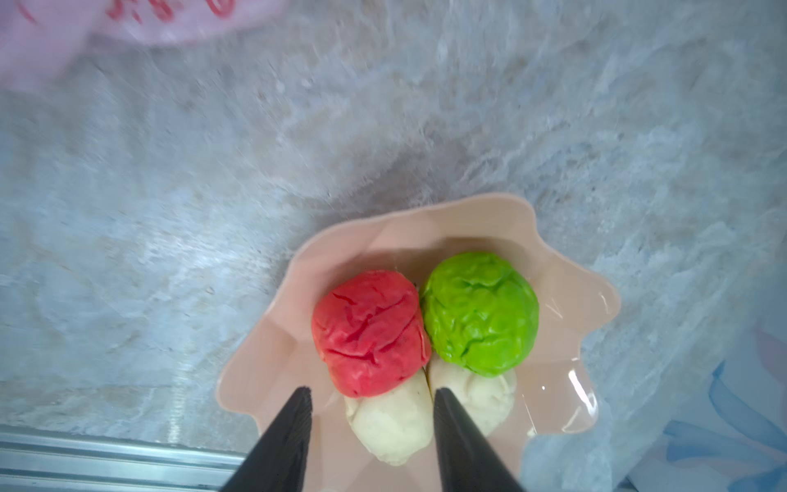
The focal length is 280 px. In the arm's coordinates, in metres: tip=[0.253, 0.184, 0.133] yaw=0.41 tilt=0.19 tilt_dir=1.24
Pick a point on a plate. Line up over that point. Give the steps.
Plate: at (567, 298)
Spot straight below the gripper: (356, 311)
Offset right in the picture ≈ 0.141 m
Offset up in the picture ≈ -0.011 m (as if seen from straight overhead; perspective puts the point's pixel above the landing spot)
Picture right, in the arm's axes = (cos(yaw), sin(yaw)) = (cos(0.41), sin(0.41)) = (0.917, 0.399)
Picture up, in the arm's axes = (-sin(yaw), cos(yaw)) = (-0.399, 0.917)
Move = offset right × picture right + offset up × picture up = 0.141 × (0.917, 0.399) + (-0.011) × (-0.399, 0.917) = (0.134, 0.046) m
Target = tip + move = (0.253, 0.184) + (0.134, 0.046) = (0.387, 0.230) m
Distance to move = √(0.134² + 0.046²) = 0.142 m
Lined up to begin with (within 0.02 m)? 0.142 ≥ 0.02, so no
